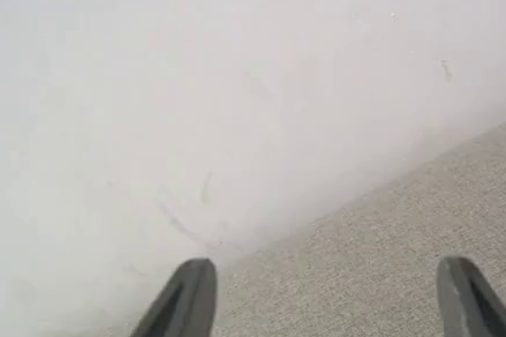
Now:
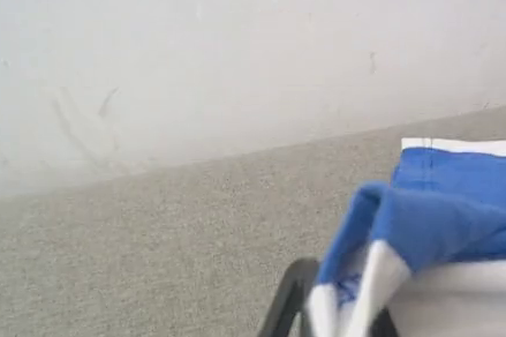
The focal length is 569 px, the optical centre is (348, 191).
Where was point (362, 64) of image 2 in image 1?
[437, 75]
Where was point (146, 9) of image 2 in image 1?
[217, 92]
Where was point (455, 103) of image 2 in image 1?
out of view
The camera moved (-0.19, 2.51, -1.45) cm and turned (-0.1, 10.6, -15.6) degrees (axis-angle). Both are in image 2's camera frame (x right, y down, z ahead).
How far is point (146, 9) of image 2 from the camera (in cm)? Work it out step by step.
In image 1: (217, 92)
Lens distortion: small
Corrected for the turn = (217, 92) rotated by (0.1, -10.6, 15.6) degrees = (136, 37)
Shift in y = 37 - 9 = 28 px
Pixels from centre = 37 - 191 = -154 px
Depth = (focal length * move down - pixels from centre * move ahead) / shift = (569 * 2.51 - (-154) * (-1.45)) / 28 = (1428.19 - 223.3) / 28 = 1204.89 / 28 = 43.0 cm
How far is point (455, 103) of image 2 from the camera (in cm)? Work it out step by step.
In image 1: out of view, so can't triangulate
Depth: about 56.6 cm
